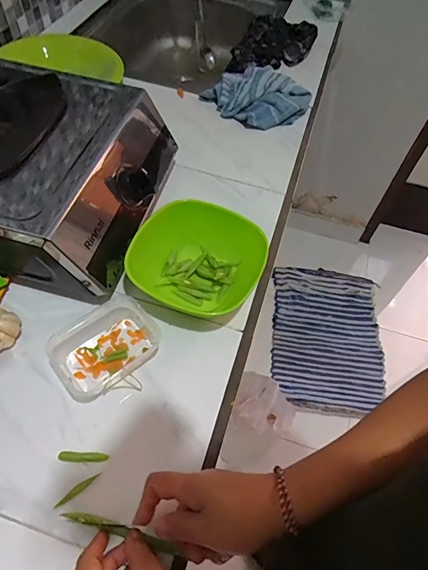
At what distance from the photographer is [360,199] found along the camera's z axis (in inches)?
58.71

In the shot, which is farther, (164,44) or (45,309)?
(164,44)

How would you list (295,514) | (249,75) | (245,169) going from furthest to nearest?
1. (249,75)
2. (245,169)
3. (295,514)

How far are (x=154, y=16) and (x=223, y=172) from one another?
0.709m

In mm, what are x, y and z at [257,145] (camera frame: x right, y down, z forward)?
(73, -232, 640)

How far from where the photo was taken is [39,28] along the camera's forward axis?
0.803 m

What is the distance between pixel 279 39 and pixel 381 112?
50.1 cm

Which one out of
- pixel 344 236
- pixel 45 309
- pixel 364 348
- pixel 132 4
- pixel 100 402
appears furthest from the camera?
pixel 344 236

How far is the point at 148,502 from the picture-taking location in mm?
326

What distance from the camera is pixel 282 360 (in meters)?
1.302

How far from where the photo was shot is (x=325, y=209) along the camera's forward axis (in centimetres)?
152.7

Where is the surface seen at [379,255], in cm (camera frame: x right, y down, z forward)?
(71.4, -12.6, 166.4)

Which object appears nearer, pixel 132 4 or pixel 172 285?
pixel 172 285

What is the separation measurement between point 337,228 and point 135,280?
1.305 metres

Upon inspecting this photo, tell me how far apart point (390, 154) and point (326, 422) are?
89.8cm

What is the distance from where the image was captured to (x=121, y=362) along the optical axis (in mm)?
423

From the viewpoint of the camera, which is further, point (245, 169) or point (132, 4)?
point (132, 4)

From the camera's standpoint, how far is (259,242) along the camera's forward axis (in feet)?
1.591

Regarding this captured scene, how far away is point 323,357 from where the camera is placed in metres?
1.333

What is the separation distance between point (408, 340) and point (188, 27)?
4.007 ft

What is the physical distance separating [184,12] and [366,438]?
1.115 metres

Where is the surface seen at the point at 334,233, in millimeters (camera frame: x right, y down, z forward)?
(490, -208, 1564)

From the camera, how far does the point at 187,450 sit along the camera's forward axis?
1.245ft
